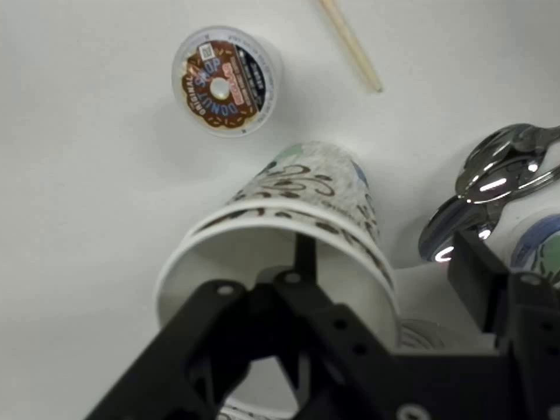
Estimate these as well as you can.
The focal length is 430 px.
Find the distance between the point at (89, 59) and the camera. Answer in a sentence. The depth of the point at (89, 59) is 10.0 in.
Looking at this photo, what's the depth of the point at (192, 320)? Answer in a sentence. In camera coordinates, the point at (192, 320) has a depth of 4.1 in.
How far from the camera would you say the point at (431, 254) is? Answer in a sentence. The photo places the point at (431, 254) at a depth of 9.4 in.
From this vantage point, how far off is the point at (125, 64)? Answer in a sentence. The distance between the lens and the point at (125, 64) is 9.9 in.
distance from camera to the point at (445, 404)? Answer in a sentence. From where the picture was taken, the point at (445, 404) is about 3.1 in away.
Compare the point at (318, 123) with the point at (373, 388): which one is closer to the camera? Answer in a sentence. Comparing the point at (318, 123) and the point at (373, 388), the smaller distance from the camera belongs to the point at (373, 388).
